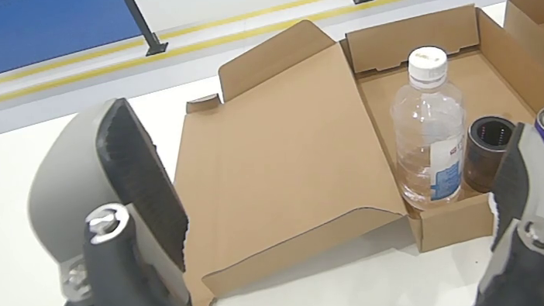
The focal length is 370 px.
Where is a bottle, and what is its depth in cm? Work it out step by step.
Pixel: (427, 112)
Edge pixels: (395, 130), (465, 123)
Span in the image = sqrt((465 - 395)**2 + (130 - 123)**2) = 70 px
Physical span ~ 6.0 cm
Depth = focal length * physical span / span in the image = 370 * 6.0 / 70 = 31.7 cm
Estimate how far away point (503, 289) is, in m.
0.073
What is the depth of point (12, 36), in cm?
234.9
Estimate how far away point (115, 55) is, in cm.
252.5
